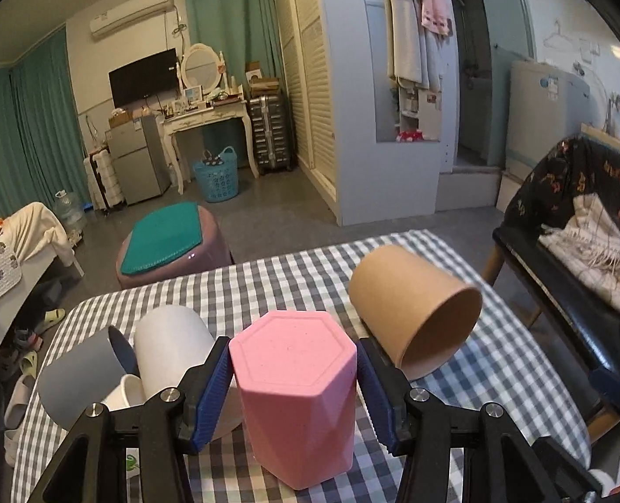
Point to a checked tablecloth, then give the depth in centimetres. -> <501, 395>, 16 centimetres
